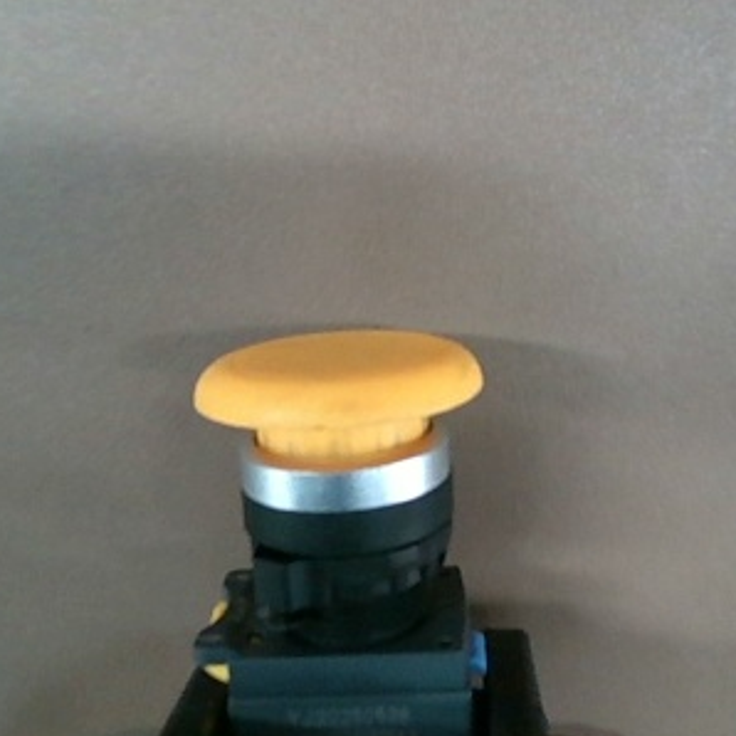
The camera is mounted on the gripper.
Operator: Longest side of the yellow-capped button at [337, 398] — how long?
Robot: I'd guess 3.7 centimeters.
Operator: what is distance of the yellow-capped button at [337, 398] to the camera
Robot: Somewhere near 12.1 centimeters.
